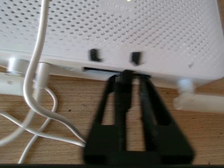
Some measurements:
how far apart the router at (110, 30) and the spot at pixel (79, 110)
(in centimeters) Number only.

7.7

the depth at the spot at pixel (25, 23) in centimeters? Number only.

11.9

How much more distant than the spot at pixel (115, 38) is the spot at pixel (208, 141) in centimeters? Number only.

3.3

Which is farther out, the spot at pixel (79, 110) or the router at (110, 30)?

spot at pixel (79, 110)

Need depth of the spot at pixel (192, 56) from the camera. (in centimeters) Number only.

12.1

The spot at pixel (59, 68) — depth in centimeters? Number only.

12.5

